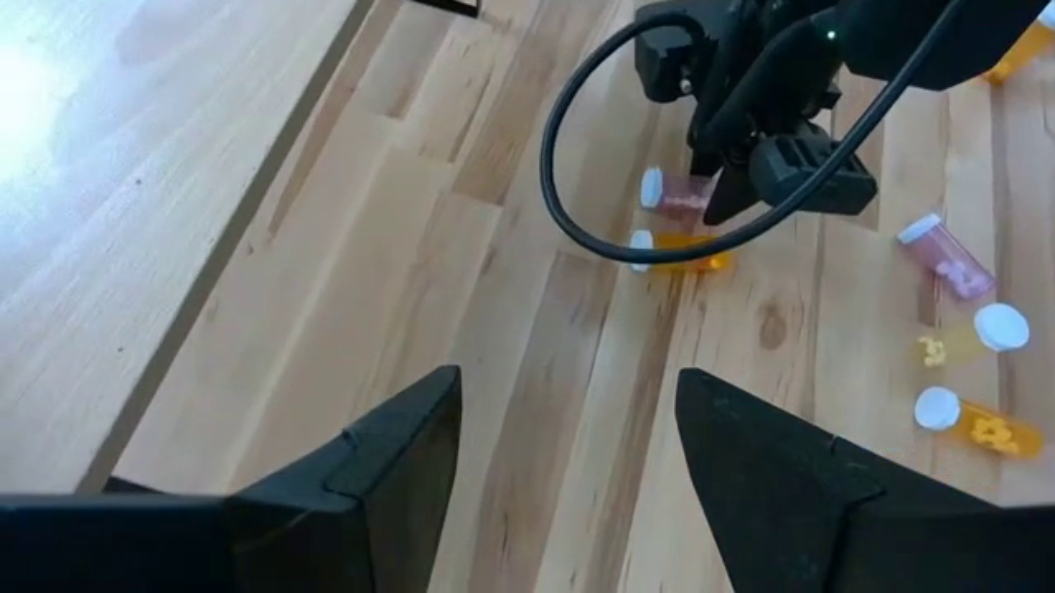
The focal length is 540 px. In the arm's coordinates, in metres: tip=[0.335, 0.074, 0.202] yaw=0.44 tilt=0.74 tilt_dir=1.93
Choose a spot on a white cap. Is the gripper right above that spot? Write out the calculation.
White cap: pixel (1001, 326)
Where the gripper would land: (523, 476)
Error right in the picture ≈ 0.270 m
Error up in the picture ≈ 0.078 m
Picture right, in the arm's axes = (cos(yaw), sin(yaw)) = (cos(0.44), sin(0.44)) = (0.905, 0.426)
Picture up, in the arm's axes = (-sin(yaw), cos(yaw)) = (-0.426, 0.905)
Move = error right * picture right + error up * picture up = 0.270 * (0.905, 0.426) + 0.078 * (-0.426, 0.905) = (0.211, 0.186) m
Target = tip + move = (0.335, 0.074) + (0.211, 0.186) = (0.546, 0.260) m
Distance to move = sqrt(0.211^2 + 0.186^2) = 0.281 m
Lined up (within 0.02 m)? 0.281 >= 0.02, so no
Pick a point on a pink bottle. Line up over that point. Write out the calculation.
Pink bottle: pixel (943, 256)
Where the gripper would land: (523, 476)
Error right in the picture ≈ 0.295 m
Error up in the picture ≈ 0.147 m
Picture right, in the arm's axes = (cos(yaw), sin(yaw)) = (cos(0.44), sin(0.44)) = (0.905, 0.426)
Picture up, in the arm's axes = (-sin(yaw), cos(yaw)) = (-0.426, 0.905)
Move = error right * picture right + error up * picture up = 0.295 * (0.905, 0.426) + 0.147 * (-0.426, 0.905) = (0.204, 0.259) m
Target = tip + move = (0.335, 0.074) + (0.204, 0.259) = (0.539, 0.333) m
Distance to move = sqrt(0.204^2 + 0.259^2) = 0.330 m
Already lined up (within 0.02 m)? 0.330 >= 0.02, so no
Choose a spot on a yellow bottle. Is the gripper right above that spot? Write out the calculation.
Yellow bottle: pixel (947, 414)
Where the gripper would land: (523, 476)
Error right in the picture ≈ 0.261 m
Error up in the picture ≈ 0.035 m
Picture right, in the arm's axes = (cos(yaw), sin(yaw)) = (cos(0.44), sin(0.44)) = (0.905, 0.426)
Picture up, in the arm's axes = (-sin(yaw), cos(yaw)) = (-0.426, 0.905)
Move = error right * picture right + error up * picture up = 0.261 * (0.905, 0.426) + 0.035 * (-0.426, 0.905) = (0.221, 0.143) m
Target = tip + move = (0.335, 0.074) + (0.221, 0.143) = (0.556, 0.217) m
Distance to move = sqrt(0.221^2 + 0.143^2) = 0.263 m
Lined up (within 0.02 m)? 0.263 >= 0.02, so no
